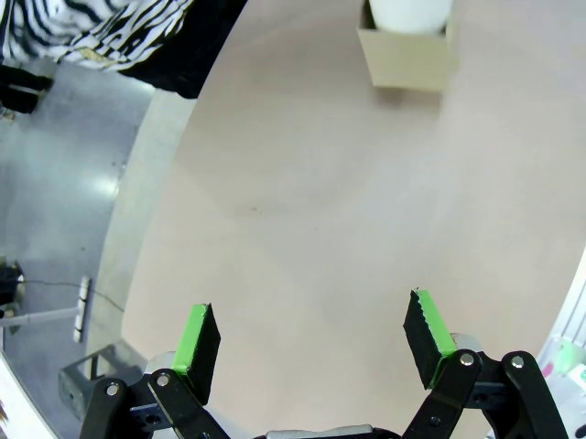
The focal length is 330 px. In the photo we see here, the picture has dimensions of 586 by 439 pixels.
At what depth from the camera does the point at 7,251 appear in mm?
2424

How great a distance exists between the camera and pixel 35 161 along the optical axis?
87.34 inches

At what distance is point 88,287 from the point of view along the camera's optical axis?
1.863 metres

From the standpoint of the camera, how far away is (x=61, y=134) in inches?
80.90

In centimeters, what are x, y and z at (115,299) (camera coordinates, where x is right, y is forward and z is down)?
(-105.9, 176.2, 45.0)

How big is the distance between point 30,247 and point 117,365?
141.6cm

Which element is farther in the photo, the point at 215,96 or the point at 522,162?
the point at 215,96

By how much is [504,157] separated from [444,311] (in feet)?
0.663

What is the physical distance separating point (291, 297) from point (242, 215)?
133 millimetres

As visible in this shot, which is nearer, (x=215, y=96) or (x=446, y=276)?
(x=446, y=276)

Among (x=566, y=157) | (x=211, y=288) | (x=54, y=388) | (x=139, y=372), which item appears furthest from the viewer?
(x=54, y=388)

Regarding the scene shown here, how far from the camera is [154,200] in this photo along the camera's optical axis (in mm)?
1654

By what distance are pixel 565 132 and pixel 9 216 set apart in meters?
3.767

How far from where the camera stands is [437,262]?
1.215ft

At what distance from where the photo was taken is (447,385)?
0.282 feet

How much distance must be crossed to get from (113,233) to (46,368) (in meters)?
1.682

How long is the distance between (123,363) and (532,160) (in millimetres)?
2188

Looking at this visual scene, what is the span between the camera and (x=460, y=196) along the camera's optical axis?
36.3cm

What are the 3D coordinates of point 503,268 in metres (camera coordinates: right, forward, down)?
(0.252, 0.341, 0.053)

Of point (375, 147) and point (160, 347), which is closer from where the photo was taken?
point (375, 147)

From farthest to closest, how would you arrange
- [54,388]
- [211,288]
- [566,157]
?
[54,388] > [211,288] > [566,157]

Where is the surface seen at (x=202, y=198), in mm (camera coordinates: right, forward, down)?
(-135, 487, -40)

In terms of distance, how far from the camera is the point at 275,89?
1.482ft
